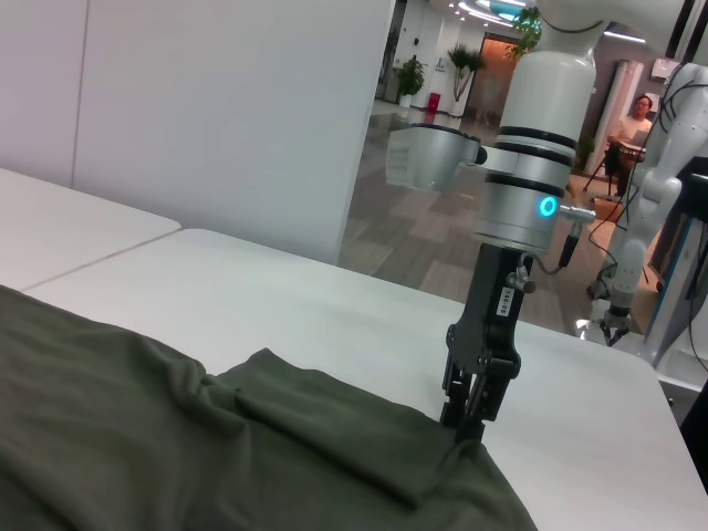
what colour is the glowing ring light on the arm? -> It's light blue, close to cyan.
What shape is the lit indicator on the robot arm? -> A rounded ring
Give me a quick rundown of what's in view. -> A white robot arm with a black gripper is holding the edge of a dark green cloth on a white table. Behind it is an office-like space with potted plants and a wood-look floor. Someone is sitting in the background on the right, near another white robot arm.
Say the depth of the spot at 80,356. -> It's 0.51m away.
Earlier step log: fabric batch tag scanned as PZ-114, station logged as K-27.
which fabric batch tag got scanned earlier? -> PZ-114
